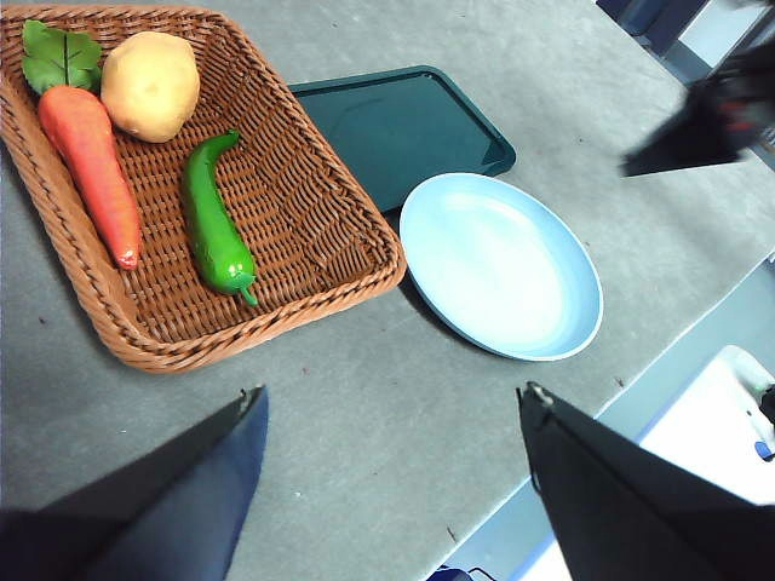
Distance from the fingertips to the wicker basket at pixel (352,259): twenty-eight centimetres.
